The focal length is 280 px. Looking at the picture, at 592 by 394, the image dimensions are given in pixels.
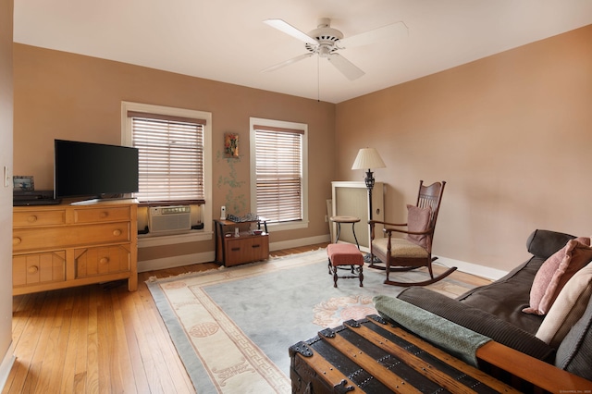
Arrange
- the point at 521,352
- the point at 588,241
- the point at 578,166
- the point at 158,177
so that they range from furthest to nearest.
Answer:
the point at 158,177
the point at 578,166
the point at 588,241
the point at 521,352

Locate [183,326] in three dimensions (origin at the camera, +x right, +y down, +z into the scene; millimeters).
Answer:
(-937, 1076, 2357)

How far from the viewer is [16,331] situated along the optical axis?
225 centimetres

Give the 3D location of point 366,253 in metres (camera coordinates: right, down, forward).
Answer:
(1.12, 0.90, 4.49)

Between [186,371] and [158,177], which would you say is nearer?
[186,371]

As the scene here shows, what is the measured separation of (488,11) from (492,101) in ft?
4.05

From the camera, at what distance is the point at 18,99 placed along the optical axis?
119 inches

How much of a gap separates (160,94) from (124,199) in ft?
4.88

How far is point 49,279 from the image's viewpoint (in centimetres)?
269

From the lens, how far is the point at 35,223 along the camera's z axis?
2.62 meters

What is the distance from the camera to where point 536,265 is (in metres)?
2.32

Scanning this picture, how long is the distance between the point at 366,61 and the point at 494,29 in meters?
1.30

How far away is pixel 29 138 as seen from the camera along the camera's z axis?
3.06 meters

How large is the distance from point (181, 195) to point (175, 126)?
0.97 metres

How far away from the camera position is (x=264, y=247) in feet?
13.7

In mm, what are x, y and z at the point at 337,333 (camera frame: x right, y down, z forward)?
(181, 601, 1244)

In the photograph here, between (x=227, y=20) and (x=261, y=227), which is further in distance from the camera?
(x=261, y=227)

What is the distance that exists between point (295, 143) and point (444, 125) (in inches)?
93.8

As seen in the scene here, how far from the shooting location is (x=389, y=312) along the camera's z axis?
1.31 meters

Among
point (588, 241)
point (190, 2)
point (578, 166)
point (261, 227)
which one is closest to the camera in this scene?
point (588, 241)

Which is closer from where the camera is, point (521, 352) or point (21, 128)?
point (521, 352)

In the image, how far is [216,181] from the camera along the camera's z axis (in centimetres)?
422

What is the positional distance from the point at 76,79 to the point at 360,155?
11.8ft
